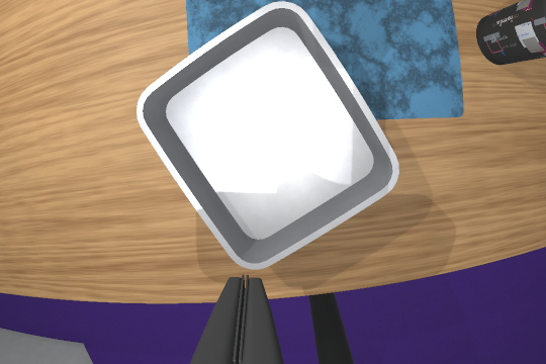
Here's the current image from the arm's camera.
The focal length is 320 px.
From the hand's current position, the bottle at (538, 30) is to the right.
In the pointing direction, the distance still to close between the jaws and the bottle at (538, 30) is 0.15 metres.
